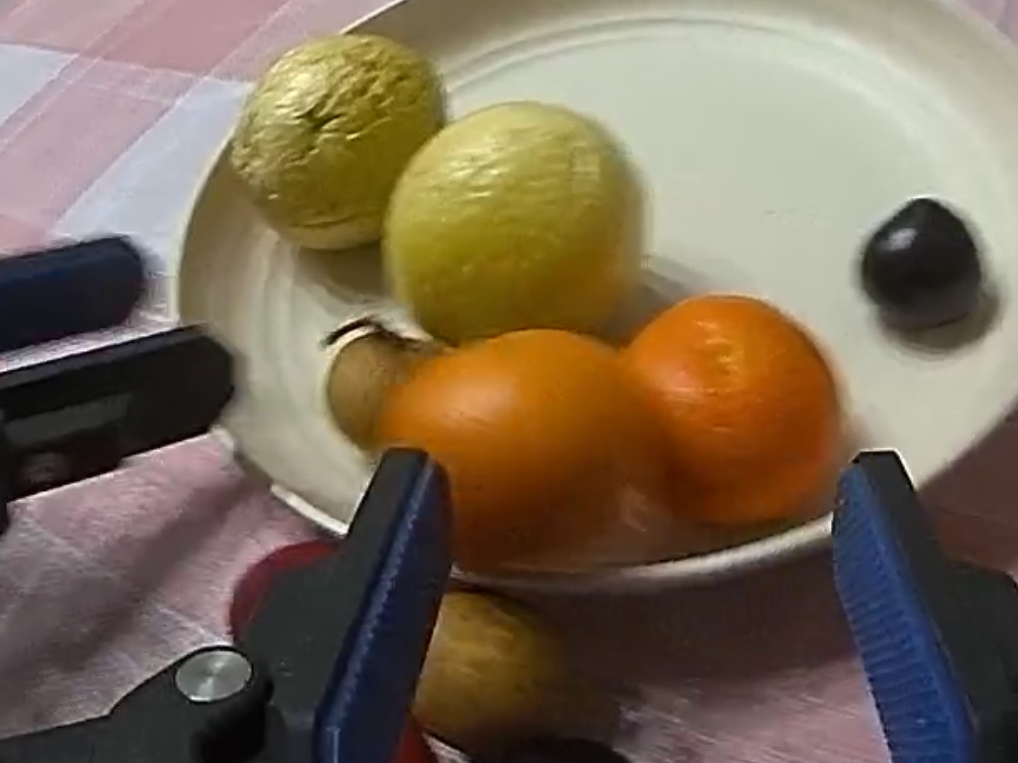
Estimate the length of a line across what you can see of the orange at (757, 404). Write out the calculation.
Actual size ≈ 2.9 cm
Edge pixels: (664, 433), (833, 381)
Apparent size = √((833 - 664)² + (433 - 381)²) = 177 px
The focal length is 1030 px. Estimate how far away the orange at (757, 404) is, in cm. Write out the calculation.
Distance = focal length · actual size / apparent size = 1030 · 2.9 / 177 = 16.9 cm
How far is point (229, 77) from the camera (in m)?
0.312
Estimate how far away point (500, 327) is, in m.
0.182
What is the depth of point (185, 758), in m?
0.065
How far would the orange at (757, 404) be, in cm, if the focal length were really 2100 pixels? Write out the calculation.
Distance = focal length · actual size / apparent size = 2100 · 2.9 / 177 = 34.4 cm
